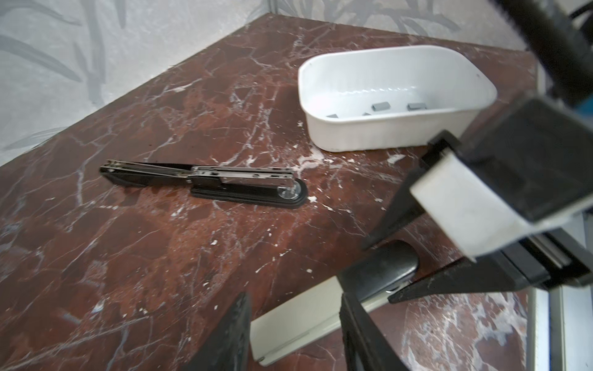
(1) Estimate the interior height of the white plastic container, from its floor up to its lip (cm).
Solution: 6.2
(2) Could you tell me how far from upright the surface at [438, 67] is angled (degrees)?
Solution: 19
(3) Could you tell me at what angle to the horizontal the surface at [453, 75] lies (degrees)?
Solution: 75
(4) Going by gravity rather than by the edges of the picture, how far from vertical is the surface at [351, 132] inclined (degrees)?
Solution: 8
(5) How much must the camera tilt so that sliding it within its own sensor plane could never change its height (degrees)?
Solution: 37
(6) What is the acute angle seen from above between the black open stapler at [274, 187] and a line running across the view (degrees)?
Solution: 9
